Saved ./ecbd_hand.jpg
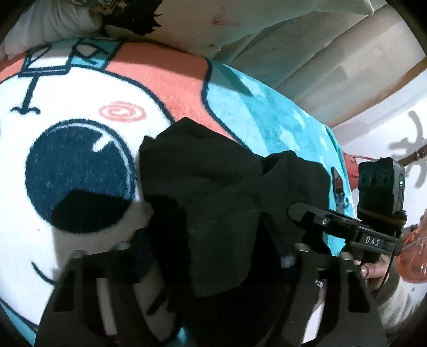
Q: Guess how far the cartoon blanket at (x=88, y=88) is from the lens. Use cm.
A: From the look of it, the cartoon blanket at (x=88, y=88) is 11.3 centimeters from the camera.
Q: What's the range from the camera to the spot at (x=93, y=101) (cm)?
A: From the lens, the spot at (x=93, y=101) is about 11.4 centimeters away.
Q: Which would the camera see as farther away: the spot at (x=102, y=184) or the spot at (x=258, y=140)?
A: Between the spot at (x=258, y=140) and the spot at (x=102, y=184), the one that lies farther from the camera is the spot at (x=258, y=140).
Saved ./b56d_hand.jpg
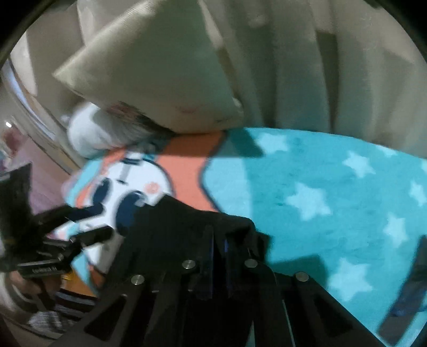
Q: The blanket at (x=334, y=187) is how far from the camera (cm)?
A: The depth at the blanket at (x=334, y=187) is 16.1 centimeters.
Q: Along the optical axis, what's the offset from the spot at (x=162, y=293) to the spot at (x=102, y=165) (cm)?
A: From the camera, the spot at (x=102, y=165) is more distant than the spot at (x=162, y=293) by 25.4 centimeters.
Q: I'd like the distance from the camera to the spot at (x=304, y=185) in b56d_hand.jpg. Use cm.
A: The distance between the lens and the spot at (x=304, y=185) in b56d_hand.jpg is 17.7 centimeters.
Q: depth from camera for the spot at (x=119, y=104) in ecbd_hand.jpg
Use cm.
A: Along the camera's viewing axis, the spot at (x=119, y=104) in ecbd_hand.jpg is 12.8 centimeters out.
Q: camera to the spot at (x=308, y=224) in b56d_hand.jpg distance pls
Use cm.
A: The distance between the camera and the spot at (x=308, y=224) in b56d_hand.jpg comes out to 15.4 centimeters.
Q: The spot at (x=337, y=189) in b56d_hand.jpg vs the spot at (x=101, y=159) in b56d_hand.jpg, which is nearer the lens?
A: Of the spot at (x=337, y=189) in b56d_hand.jpg and the spot at (x=101, y=159) in b56d_hand.jpg, nearest the camera position is the spot at (x=337, y=189) in b56d_hand.jpg.
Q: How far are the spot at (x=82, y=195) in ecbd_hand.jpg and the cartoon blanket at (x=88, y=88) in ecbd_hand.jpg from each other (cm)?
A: The spot at (x=82, y=195) in ecbd_hand.jpg and the cartoon blanket at (x=88, y=88) in ecbd_hand.jpg are 10.8 centimeters apart.
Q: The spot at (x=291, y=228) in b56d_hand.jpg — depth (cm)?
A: The estimated depth of the spot at (x=291, y=228) in b56d_hand.jpg from the camera is 15.9 centimeters.
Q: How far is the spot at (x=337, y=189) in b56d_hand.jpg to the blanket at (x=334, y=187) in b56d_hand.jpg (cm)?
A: Measured in 3D, the distance from the spot at (x=337, y=189) in b56d_hand.jpg to the blanket at (x=334, y=187) in b56d_hand.jpg is 0.6 centimeters.
